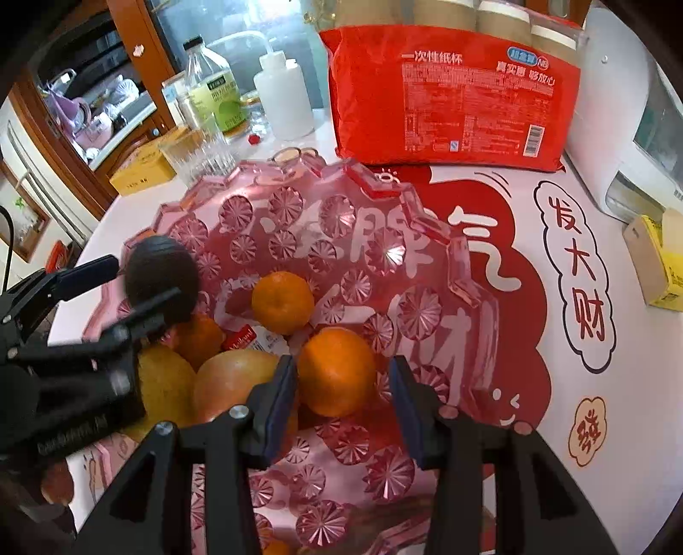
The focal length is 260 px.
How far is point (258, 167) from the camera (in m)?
0.17
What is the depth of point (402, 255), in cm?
14.4
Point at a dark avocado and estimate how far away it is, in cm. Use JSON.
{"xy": [160, 280], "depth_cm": 11.6}
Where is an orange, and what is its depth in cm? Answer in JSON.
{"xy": [337, 369], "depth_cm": 11.2}
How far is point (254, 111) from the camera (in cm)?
29.4
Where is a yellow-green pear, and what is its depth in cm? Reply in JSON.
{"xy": [164, 387], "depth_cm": 11.0}
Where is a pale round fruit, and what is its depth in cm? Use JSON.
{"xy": [233, 380], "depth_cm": 10.8}
